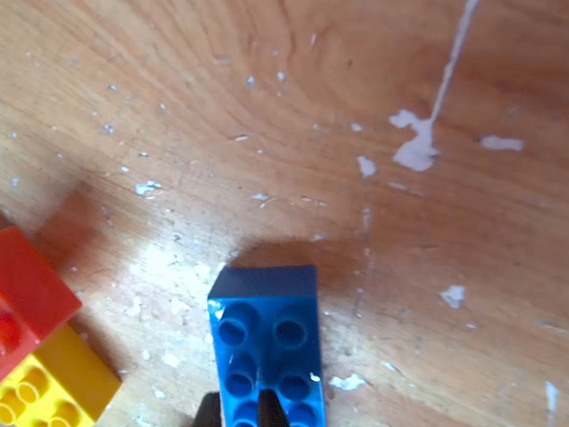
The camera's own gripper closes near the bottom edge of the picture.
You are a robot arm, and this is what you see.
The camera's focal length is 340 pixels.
The gripper's remaining advance to be level with the blue lego brick at x=267, y=340 is 11 mm.
